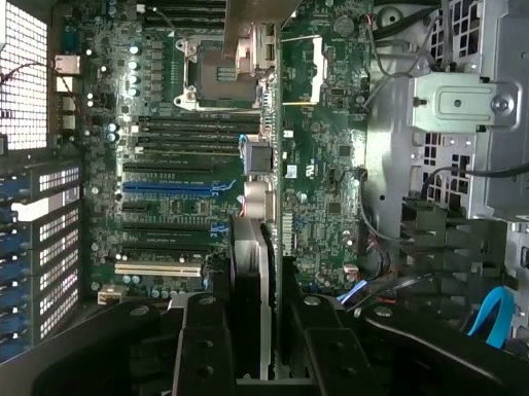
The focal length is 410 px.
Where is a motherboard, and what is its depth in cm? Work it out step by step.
Pixel: (182, 134)
Opposite edges: (77, 141), (364, 144)
Span in the image = sqrt((364 - 77)**2 + (144 - 141)**2) = 287 px
Real span ~ 29.0 cm
Depth = focal length * real span / span in the image = 410 * 29.0 / 287 = 41.4 cm
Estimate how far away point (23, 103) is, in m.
0.328
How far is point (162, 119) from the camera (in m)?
0.405
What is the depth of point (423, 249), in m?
0.345
